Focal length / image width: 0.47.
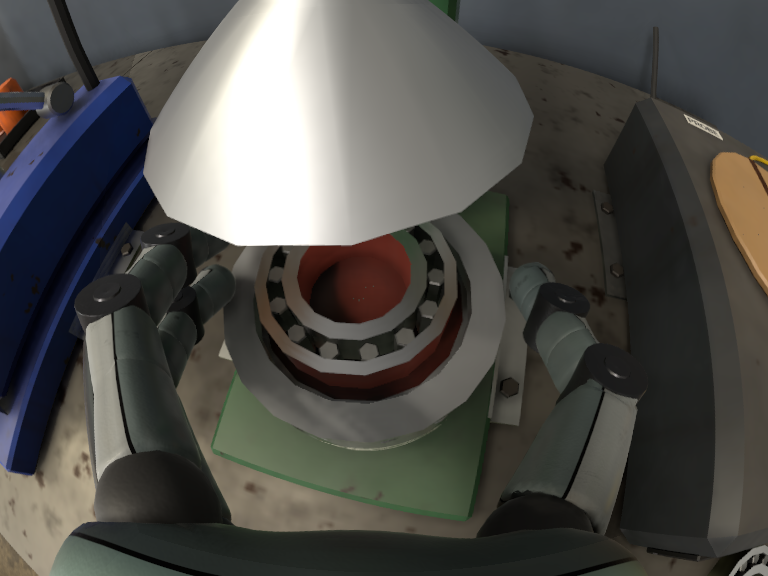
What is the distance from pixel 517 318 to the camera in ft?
0.685

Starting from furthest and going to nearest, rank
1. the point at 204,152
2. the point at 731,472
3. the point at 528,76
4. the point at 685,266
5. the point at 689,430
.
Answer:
the point at 528,76, the point at 685,266, the point at 689,430, the point at 731,472, the point at 204,152

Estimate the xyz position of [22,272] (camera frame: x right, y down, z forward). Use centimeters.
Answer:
(-25.0, -1.1, 16.1)

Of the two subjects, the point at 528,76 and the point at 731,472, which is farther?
the point at 528,76

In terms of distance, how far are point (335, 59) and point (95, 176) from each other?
0.288 meters

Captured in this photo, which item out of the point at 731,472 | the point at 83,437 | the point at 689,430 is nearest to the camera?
the point at 731,472

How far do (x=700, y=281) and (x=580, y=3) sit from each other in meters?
0.411

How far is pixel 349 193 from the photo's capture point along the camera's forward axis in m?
0.042

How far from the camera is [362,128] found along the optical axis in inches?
1.61

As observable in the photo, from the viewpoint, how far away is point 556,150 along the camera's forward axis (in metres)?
0.287

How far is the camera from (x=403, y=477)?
15.8cm

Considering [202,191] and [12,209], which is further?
[12,209]

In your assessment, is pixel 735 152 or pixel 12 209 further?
pixel 735 152

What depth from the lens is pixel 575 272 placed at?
0.744 ft

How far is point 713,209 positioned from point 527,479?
0.200m

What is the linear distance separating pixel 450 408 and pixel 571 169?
10.18 inches

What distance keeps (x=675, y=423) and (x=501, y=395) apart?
9.8 centimetres

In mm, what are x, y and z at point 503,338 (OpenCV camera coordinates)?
(70, 30, 203)

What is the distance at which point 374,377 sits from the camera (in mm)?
113

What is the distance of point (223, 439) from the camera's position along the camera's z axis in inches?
6.53

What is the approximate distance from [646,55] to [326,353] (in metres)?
0.555

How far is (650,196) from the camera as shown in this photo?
187mm

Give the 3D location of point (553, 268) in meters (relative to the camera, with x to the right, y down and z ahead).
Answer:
(0.116, -0.013, 0.229)
